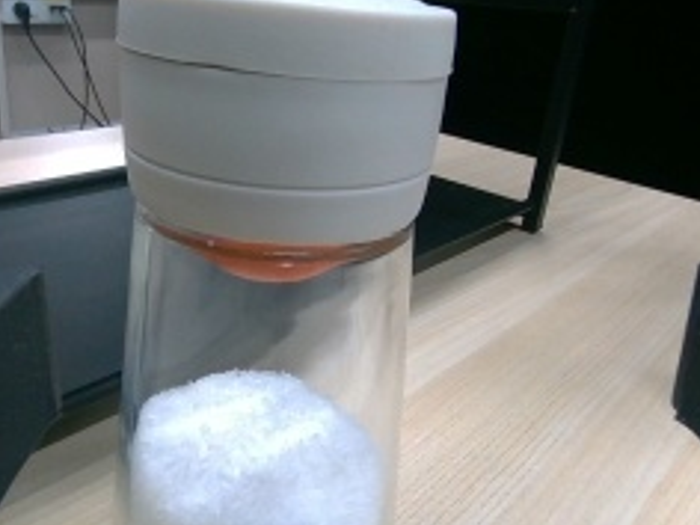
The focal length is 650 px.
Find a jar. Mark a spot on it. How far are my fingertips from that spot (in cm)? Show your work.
Where the fingertips would meet: pixel (369, 274), depth ~ 11.2 cm
Jar: pixel (283, 81), depth ~ 9.2 cm
Ahead = object depth - fingertip depth = 9.2 - 11.2 = -2.0 cm
Right of the fingertips ~ -1.4 cm
Down from the fingertips ~ -2.9 cm
Distance = sqrt(ahead**2 + right**2 + down**2) = sqrt((-2.0)**2 + (-1.4)**2 + (-2.9)**2) = 3.8 cm
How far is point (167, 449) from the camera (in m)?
0.117
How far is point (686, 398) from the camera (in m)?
0.090
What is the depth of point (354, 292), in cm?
10.7
